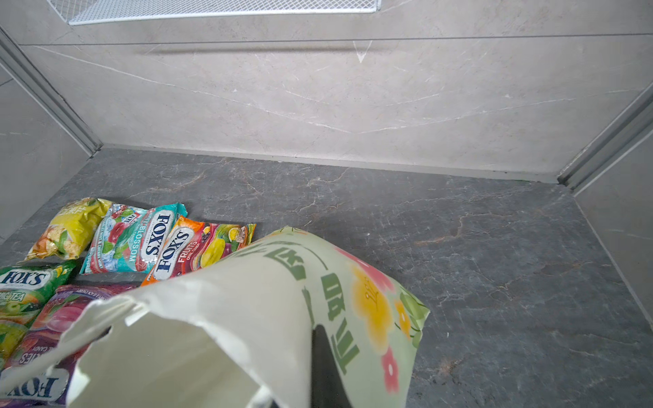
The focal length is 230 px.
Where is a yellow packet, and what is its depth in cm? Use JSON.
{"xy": [66, 237], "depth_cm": 39.6}
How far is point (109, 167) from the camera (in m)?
0.58
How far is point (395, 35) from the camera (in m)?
0.34
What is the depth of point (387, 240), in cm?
39.9
